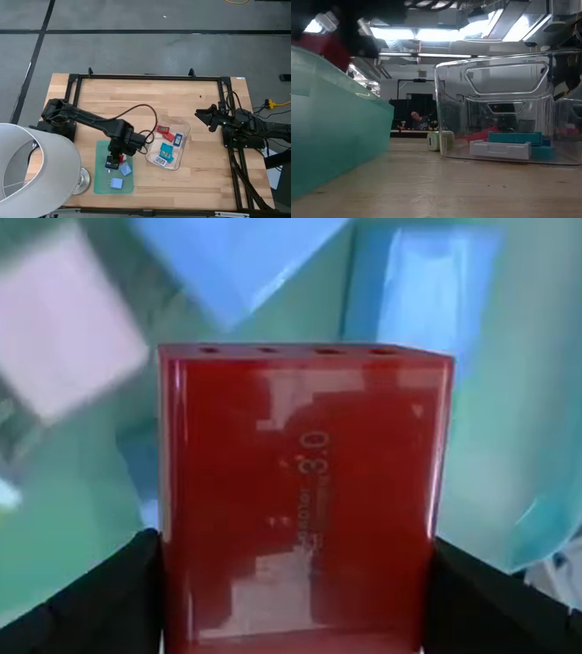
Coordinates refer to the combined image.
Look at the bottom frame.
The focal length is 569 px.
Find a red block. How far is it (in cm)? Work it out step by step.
Position in the image: (297, 515)
Endpoints: (158, 527), (434, 527)
Apparent size = 434 − 158 = 276 px
True size ≈ 4.4 cm
Distance = focal length × true size / apparent size = 569 × 4.4 / 276 = 9.1 cm
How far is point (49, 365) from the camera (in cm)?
16.5
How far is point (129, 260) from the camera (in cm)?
19.0
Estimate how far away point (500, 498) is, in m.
0.298
